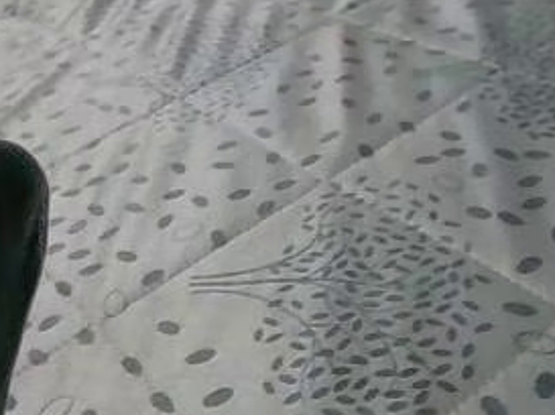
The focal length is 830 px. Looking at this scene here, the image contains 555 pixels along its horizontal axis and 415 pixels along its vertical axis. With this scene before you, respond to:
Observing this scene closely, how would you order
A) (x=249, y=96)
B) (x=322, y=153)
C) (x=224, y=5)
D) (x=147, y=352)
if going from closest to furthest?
(x=147, y=352)
(x=322, y=153)
(x=249, y=96)
(x=224, y=5)

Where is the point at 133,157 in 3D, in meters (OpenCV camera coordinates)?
(-0.063, -0.022, 0.356)

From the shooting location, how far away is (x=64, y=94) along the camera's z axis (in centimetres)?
41.8

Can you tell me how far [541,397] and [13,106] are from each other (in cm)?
29.8

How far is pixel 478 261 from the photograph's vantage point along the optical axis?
26.8 cm

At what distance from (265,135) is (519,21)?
0.14 metres

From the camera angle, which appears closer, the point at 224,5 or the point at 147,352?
the point at 147,352

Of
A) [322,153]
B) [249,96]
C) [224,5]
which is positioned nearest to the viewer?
[322,153]

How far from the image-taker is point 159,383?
25.2 cm

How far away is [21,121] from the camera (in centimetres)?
40.1

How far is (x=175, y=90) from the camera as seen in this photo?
398 mm

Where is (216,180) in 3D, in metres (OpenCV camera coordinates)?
(-0.025, -0.011, 0.330)

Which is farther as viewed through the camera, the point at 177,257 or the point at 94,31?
the point at 94,31

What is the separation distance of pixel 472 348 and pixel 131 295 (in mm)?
115

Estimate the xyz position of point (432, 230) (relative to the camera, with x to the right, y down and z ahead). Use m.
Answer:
(0.052, 0.008, 0.284)

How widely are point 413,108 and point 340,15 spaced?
4.26 inches

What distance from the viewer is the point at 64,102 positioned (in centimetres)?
41.0

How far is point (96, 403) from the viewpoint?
25.0 centimetres

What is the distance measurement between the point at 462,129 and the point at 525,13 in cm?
10.5

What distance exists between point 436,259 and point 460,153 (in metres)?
0.06

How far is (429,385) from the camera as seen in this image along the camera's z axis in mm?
234

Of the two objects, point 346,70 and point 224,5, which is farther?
point 224,5

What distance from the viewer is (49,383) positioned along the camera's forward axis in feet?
0.85
